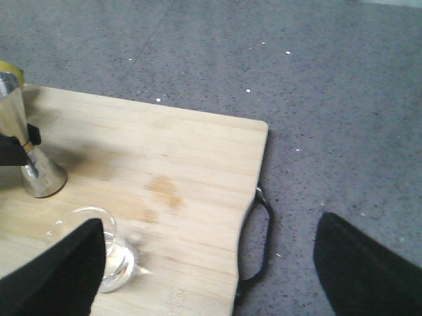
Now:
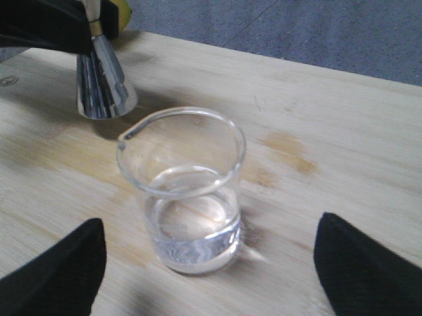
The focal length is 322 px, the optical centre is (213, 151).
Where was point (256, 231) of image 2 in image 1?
[144, 255]
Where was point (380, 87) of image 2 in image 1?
[226, 124]
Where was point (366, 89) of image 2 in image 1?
[217, 128]
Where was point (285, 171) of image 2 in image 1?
[162, 208]
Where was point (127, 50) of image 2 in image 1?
[36, 112]
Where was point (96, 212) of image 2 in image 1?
hidden
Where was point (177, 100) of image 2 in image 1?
[85, 159]
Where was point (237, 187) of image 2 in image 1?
[132, 227]
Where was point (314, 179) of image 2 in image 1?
[180, 210]
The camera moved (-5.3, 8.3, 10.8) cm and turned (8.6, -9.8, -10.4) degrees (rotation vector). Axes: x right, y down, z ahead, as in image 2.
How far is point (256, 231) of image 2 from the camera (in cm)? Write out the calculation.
Same point in image 1: (144, 255)
Lens distortion: small
With the camera's turn undone = (144, 255) rotated by (-8.6, 9.8, 10.4) degrees = (175, 298)
Shift in x = 175 - 256 = -81 px
Pixels from centre = 175 - 213 = -38 px
Depth = (focal length * move right - pixels from centre * move ahead) / shift = (322 * (-5.3) - (-38) * 10.8) / (-81) = (-1706.6 - (-410.4)) / (-81) = -1296.2 / (-81) = 16.0 cm
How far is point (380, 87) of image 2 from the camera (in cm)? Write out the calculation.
Same point in image 1: (226, 124)
Lens distortion: small
With the camera's turn undone = (226, 124) rotated by (-8.6, 9.8, 10.4) degrees = (282, 180)
Shift in x = 282 - 380 = -98 px
Pixels from centre = 282 - 213 = 69 px
Depth = (focal length * move right - pixels from centre * move ahead) / shift = (322 * (-5.3) - 69 * 10.8) / (-98) = (-1706.6 - 745.2) / (-98) = -2451.8 / (-98) = 25.0 cm
